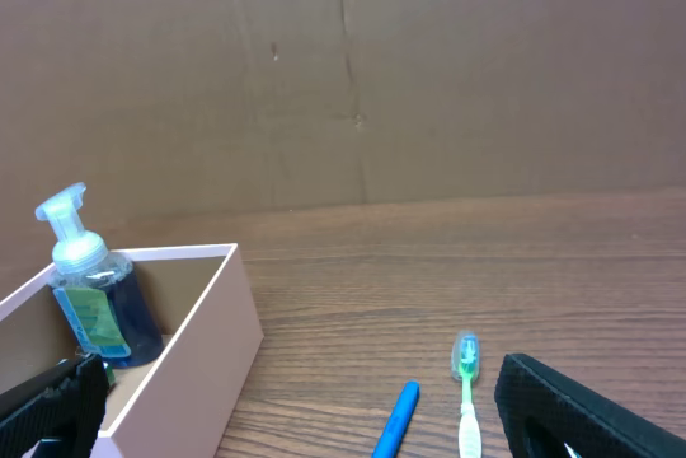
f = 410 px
To line up with the blue pen-like stick at (403, 411), the gripper should sidestep right.
The bottle at (94, 284), compared to the blue pen-like stick at (403, 411), appears on the left side in the image.
Vertical direction of the bottle at (94, 284) from the blue pen-like stick at (403, 411) in the frame: up
